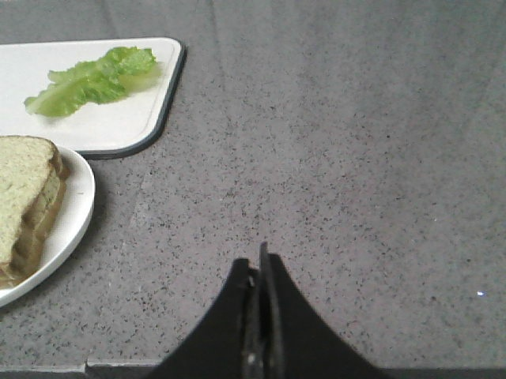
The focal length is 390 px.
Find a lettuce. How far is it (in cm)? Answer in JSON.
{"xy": [93, 82], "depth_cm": 45.2}
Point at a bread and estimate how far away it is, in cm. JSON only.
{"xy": [34, 173], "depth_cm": 32.5}
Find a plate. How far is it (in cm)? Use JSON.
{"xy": [74, 215], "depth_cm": 33.0}
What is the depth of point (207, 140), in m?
0.400
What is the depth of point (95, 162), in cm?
38.8
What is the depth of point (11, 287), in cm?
27.7
